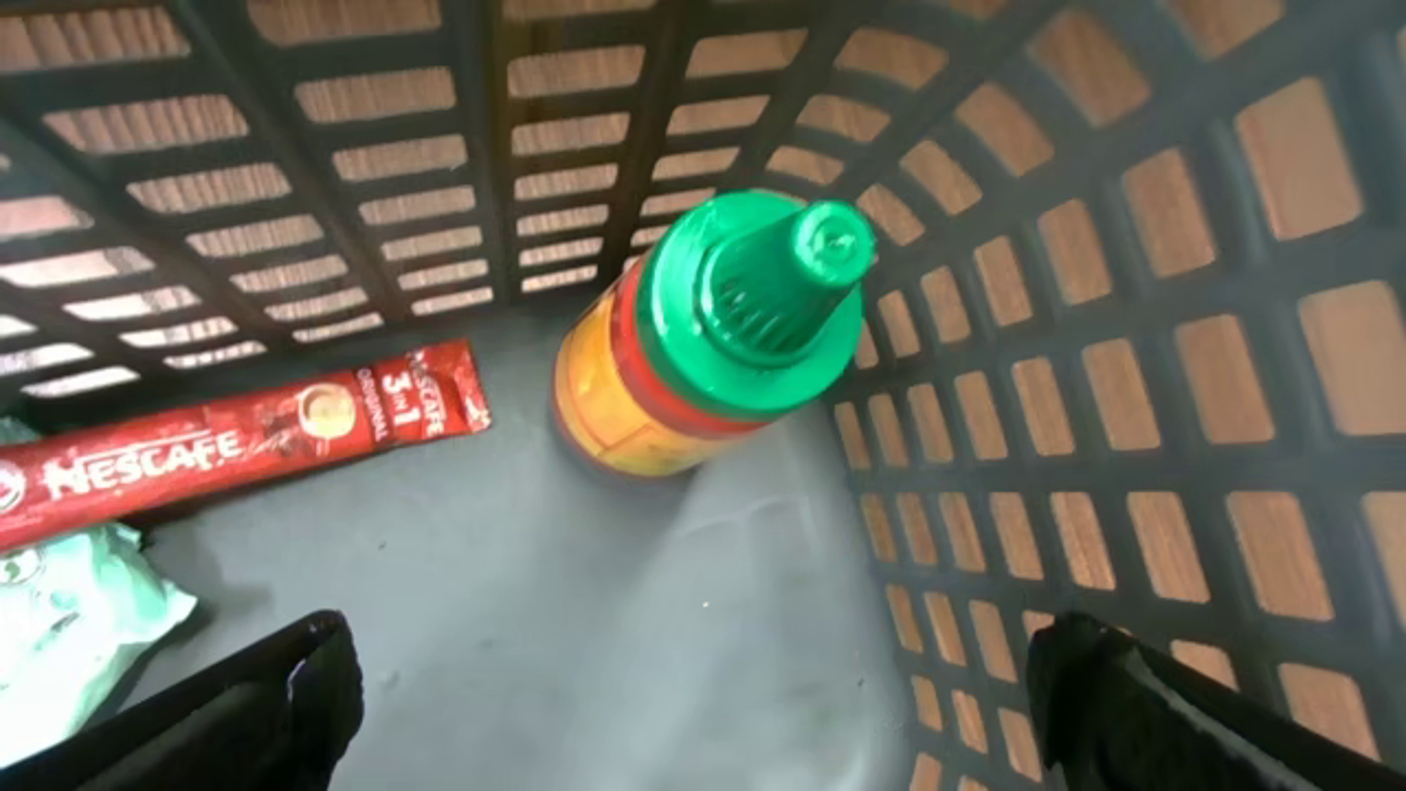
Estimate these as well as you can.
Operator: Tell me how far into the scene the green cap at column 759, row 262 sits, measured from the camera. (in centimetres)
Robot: 10.6 centimetres.
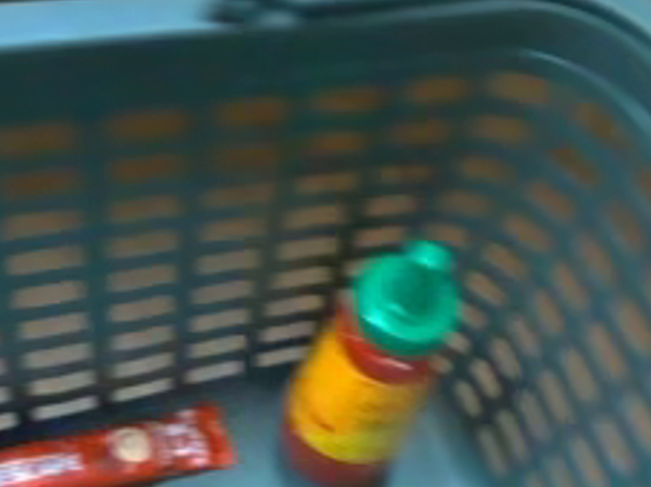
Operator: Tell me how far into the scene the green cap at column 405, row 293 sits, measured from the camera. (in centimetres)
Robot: 35.3 centimetres.
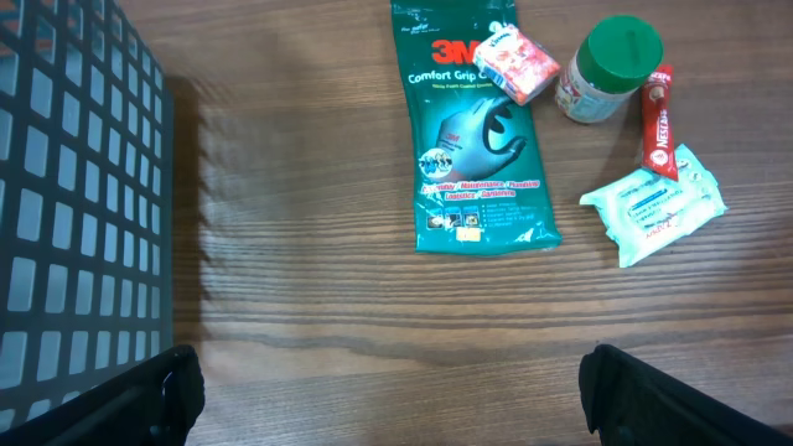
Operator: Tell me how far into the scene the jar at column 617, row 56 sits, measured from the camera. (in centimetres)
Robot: 34.6 centimetres.
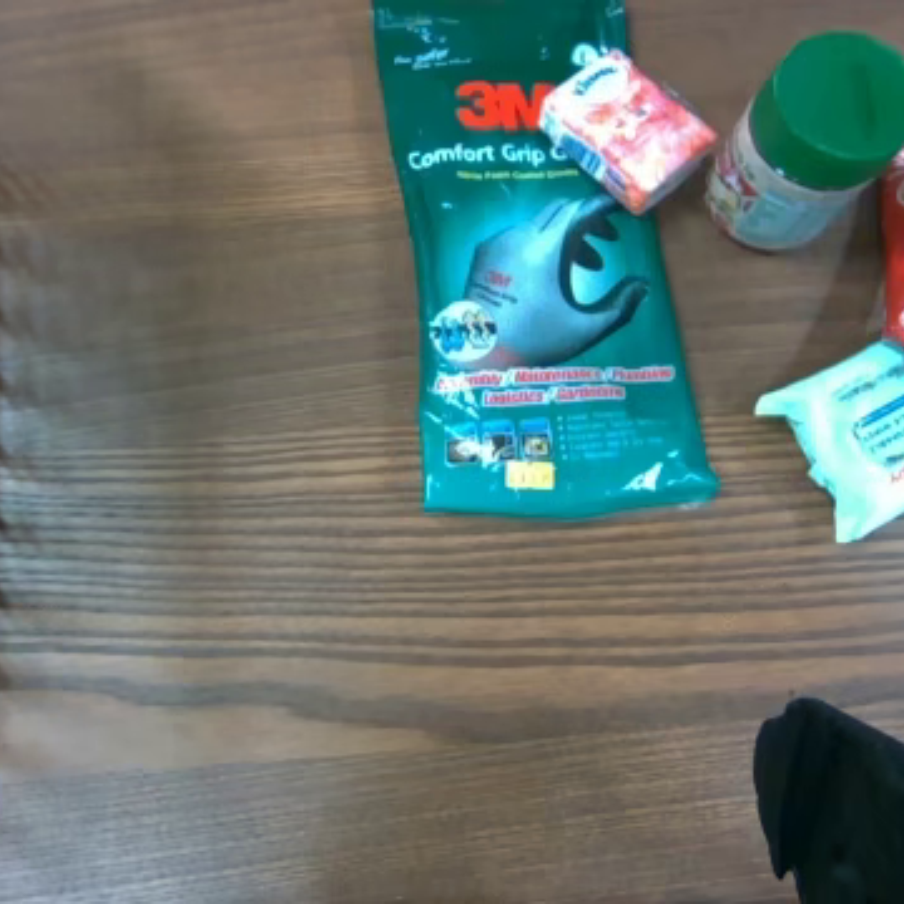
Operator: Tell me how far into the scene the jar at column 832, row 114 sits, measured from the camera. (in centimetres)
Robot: 34.6 centimetres.
